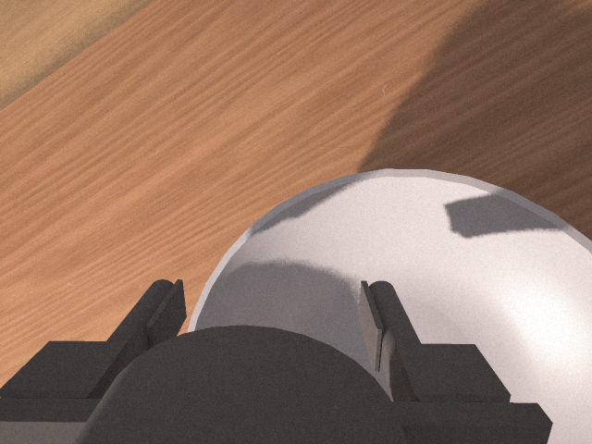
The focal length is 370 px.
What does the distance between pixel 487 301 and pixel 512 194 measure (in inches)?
1.99

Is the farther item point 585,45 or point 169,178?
point 169,178

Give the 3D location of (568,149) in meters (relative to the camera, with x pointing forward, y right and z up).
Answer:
(0.159, 0.118, 0.031)

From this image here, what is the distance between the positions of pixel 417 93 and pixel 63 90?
219 millimetres

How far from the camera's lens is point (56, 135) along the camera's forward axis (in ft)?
0.767

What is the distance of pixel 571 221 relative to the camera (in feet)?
0.508

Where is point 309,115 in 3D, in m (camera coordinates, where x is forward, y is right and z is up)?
(0.192, 0.007, 0.056)

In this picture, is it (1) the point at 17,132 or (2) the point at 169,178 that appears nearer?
(2) the point at 169,178

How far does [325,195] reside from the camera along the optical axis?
14.4 centimetres

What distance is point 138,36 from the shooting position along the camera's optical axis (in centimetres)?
22.8

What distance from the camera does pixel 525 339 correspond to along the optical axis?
145 mm

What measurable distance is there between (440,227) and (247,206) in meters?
0.096

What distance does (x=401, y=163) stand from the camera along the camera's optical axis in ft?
0.578

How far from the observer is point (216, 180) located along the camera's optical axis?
7.89 inches

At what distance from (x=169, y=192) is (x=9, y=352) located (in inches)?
5.49

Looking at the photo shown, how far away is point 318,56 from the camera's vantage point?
19.5cm

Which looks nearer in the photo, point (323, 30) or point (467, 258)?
point (467, 258)
